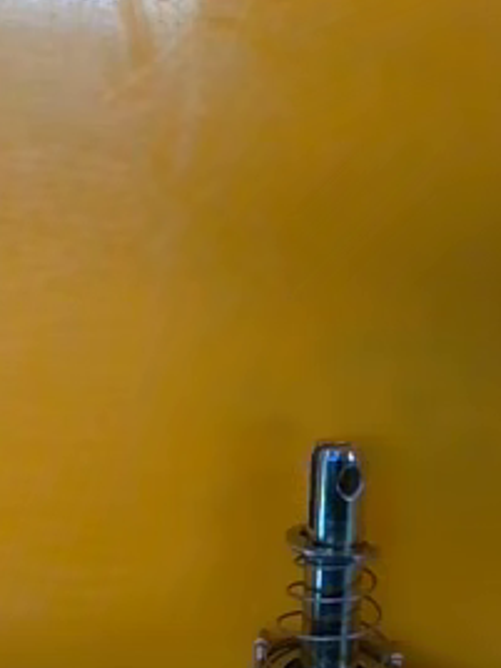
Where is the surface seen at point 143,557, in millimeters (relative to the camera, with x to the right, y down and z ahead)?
(-11, 23, 104)

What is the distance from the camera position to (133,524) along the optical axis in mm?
104

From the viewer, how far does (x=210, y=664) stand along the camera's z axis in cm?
10.6

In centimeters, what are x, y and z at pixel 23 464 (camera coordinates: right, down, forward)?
(-2.4, 1.4, 10.3)

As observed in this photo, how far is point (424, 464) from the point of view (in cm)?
10.2

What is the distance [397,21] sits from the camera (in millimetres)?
94

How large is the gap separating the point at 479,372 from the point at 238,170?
0.104 ft

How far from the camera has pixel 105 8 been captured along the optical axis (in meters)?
0.095

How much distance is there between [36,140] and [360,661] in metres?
0.062

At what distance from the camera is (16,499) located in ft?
0.340

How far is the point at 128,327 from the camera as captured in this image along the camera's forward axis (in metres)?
0.100

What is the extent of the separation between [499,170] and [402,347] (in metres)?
0.020

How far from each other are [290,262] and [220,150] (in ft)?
0.043

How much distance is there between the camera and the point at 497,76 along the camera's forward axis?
9.5 centimetres

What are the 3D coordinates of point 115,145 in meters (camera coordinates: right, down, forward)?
(-0.013, -0.019, 0.097)

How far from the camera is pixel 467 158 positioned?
0.097 meters

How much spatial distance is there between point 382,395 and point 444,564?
1.9cm
